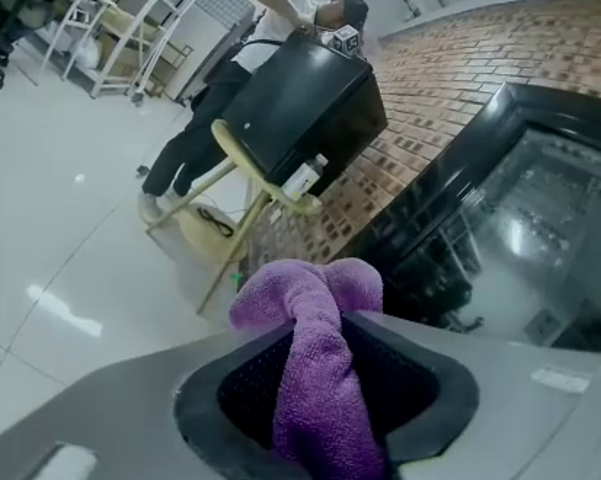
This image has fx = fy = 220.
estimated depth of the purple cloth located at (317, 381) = 9 cm
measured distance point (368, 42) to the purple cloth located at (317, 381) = 313 cm
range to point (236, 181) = 221 cm
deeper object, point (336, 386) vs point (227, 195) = point (227, 195)
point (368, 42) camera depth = 191 cm
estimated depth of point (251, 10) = 198 cm
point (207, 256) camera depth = 92 cm
